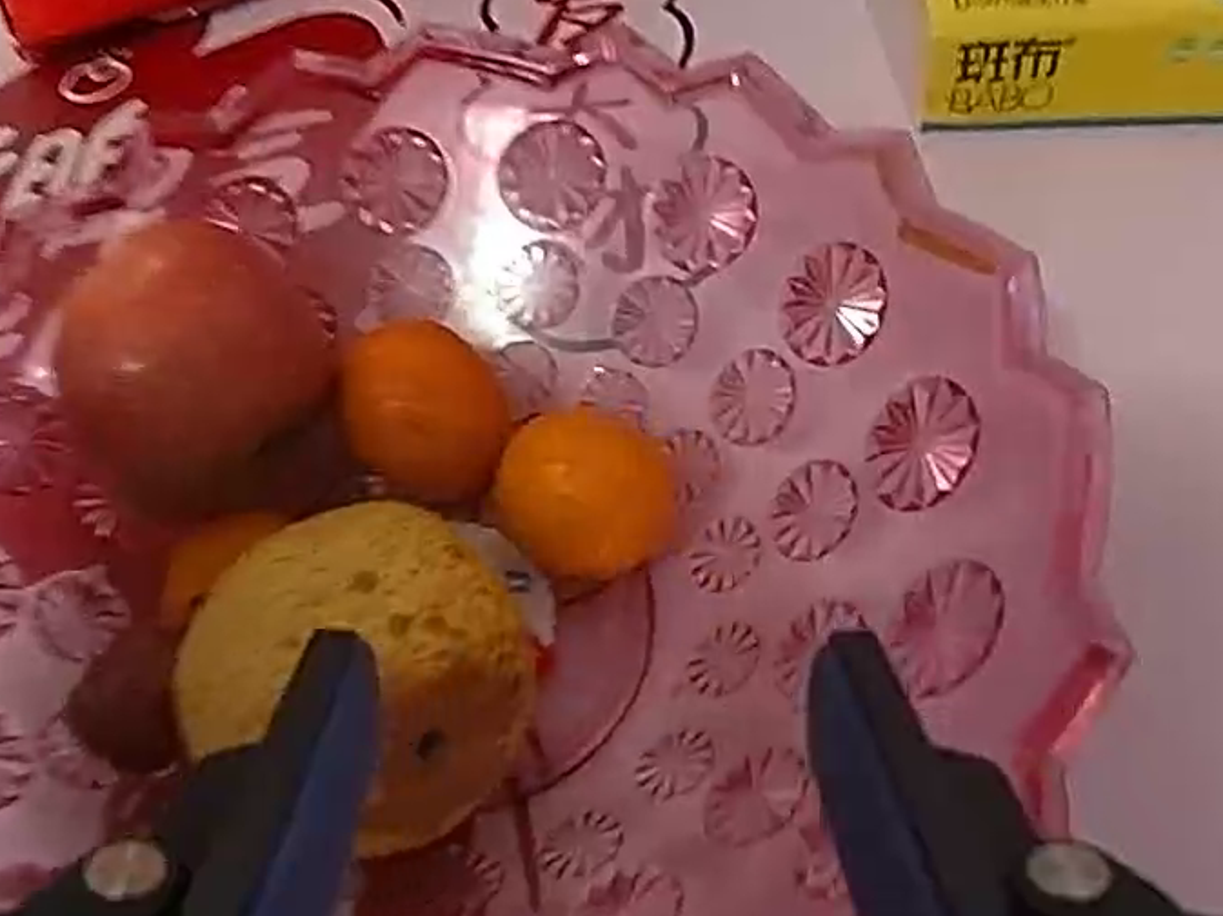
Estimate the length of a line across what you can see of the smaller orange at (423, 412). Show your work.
Physical size ≈ 3.9 cm
Opposite edges: (338, 412), (509, 412)
Size in pixels = 509 - 338 = 171 px
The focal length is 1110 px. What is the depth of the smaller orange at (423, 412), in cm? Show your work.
Depth = focal length * physical size / size in pixels = 1110 * 3.9 / 171 = 25.3 cm
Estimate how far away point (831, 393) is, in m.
0.251
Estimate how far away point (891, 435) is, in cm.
23.4
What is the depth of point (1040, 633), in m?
0.180
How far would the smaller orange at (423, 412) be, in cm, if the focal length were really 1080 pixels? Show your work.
Depth = focal length * physical size / size in pixels = 1080 * 3.9 / 171 = 24.6 cm
